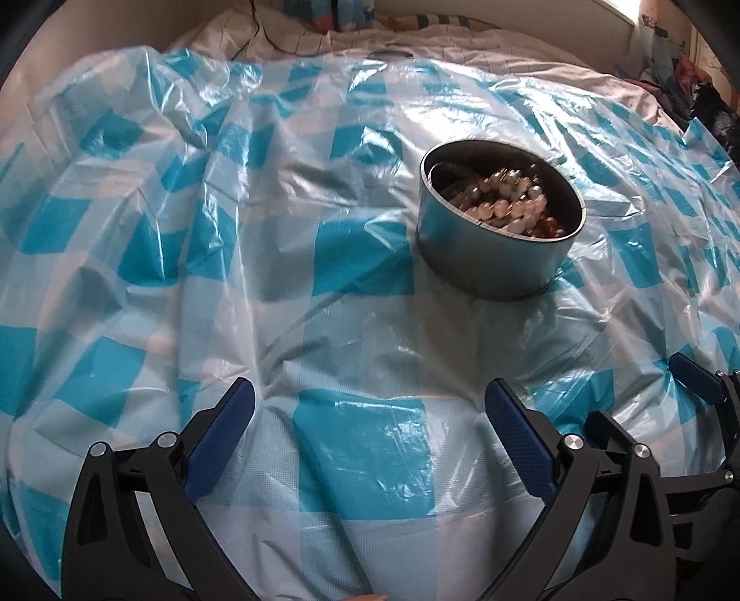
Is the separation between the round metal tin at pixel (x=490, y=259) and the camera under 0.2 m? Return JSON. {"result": true}
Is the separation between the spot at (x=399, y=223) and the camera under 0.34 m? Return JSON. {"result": true}
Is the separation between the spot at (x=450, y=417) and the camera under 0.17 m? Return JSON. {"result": true}
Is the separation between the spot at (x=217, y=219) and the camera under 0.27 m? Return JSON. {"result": true}
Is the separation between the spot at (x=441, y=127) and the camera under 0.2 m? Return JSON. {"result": false}
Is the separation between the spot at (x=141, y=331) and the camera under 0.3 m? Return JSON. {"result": true}
